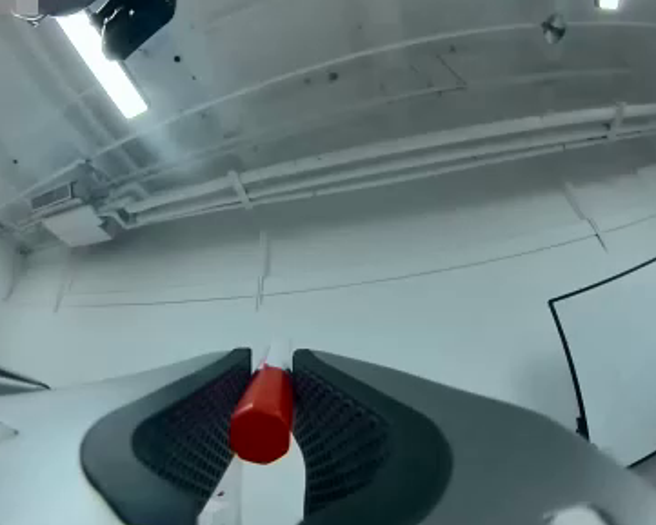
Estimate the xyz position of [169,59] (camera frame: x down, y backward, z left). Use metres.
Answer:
(-1.624, -1.599, 1.233)

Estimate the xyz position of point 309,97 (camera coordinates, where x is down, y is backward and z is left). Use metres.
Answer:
(-1.446, -2.146, 0.125)

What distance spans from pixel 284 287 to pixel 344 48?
1.921 meters

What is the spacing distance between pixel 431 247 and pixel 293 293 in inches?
38.31

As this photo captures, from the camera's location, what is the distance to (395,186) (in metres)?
2.174

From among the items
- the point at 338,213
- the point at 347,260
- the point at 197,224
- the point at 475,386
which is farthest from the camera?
the point at 197,224

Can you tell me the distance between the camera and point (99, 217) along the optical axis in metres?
2.084

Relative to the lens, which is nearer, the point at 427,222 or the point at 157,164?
the point at 427,222

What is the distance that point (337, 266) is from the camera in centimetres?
191.5

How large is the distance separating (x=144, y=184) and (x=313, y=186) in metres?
1.764

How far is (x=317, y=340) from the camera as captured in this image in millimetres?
1677

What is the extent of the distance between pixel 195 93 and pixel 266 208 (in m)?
1.200

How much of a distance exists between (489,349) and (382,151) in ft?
4.186

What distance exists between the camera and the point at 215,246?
2246 mm

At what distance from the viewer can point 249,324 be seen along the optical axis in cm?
181.6

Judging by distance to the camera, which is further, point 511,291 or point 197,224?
point 197,224

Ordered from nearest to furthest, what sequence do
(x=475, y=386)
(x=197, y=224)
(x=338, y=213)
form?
(x=475, y=386) → (x=338, y=213) → (x=197, y=224)

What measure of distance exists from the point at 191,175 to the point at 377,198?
1.863 metres

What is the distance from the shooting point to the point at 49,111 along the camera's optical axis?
1.523 metres

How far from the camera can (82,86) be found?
1488mm

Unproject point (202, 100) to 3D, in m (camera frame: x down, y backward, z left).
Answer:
(-1.386, -1.942, 1.055)

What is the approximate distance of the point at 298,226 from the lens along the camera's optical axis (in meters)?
2.178

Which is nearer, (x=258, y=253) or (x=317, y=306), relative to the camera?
(x=317, y=306)
